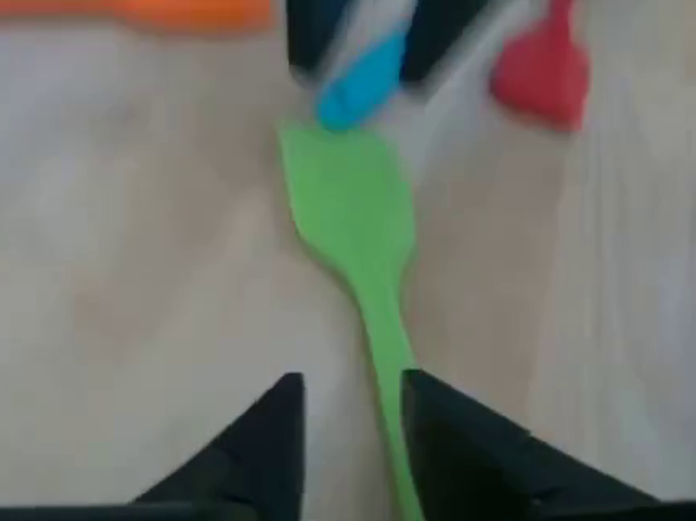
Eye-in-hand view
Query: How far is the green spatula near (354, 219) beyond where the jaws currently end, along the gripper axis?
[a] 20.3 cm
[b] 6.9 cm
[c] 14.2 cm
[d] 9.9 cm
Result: [b] 6.9 cm
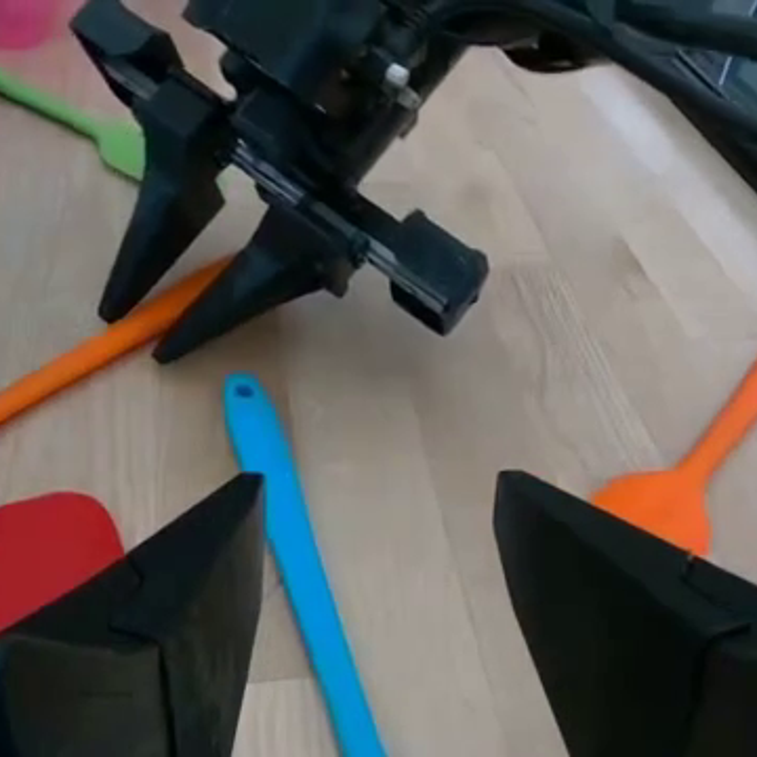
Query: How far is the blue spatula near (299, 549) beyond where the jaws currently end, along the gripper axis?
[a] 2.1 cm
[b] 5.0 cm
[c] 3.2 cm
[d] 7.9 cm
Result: [d] 7.9 cm
